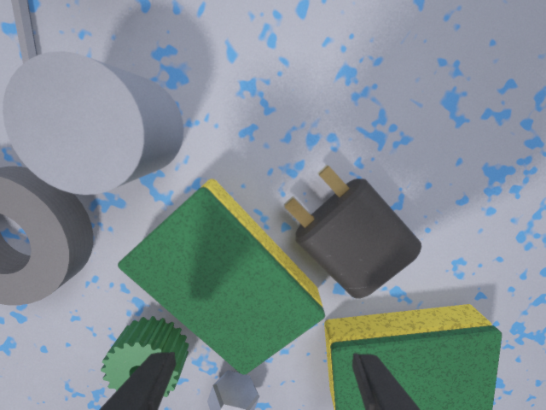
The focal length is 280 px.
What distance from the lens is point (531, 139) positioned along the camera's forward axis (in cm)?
13.8

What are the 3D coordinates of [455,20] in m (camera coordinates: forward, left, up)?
(0.123, -0.081, 0.081)

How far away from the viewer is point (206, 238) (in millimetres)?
124

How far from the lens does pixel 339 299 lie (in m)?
0.162

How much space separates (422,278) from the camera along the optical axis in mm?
159

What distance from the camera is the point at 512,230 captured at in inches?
5.95

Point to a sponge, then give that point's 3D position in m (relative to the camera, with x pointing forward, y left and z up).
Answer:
(225, 279), at (0.130, 0.022, -0.035)

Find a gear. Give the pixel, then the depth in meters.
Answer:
(141,347), 0.146 meters

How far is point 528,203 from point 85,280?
0.244 metres

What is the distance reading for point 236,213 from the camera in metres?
0.131

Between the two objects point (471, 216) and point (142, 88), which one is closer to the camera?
point (142, 88)

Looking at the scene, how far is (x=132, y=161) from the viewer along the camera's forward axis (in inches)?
3.75

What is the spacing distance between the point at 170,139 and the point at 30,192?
68 millimetres

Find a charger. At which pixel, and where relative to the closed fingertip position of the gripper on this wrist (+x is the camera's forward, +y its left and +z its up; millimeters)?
(355,236), offset (17, -42, 47)

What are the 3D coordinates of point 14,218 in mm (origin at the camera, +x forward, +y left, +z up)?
(127, 118, -6)

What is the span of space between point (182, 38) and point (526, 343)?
0.844 ft

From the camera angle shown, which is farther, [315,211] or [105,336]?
[105,336]

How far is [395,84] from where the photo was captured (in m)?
0.130

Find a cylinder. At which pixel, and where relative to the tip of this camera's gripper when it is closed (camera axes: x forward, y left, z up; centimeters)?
(89,122), offset (-2.0, 5.7, 8.8)

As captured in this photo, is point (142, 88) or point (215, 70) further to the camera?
point (215, 70)

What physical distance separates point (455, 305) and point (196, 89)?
185 mm
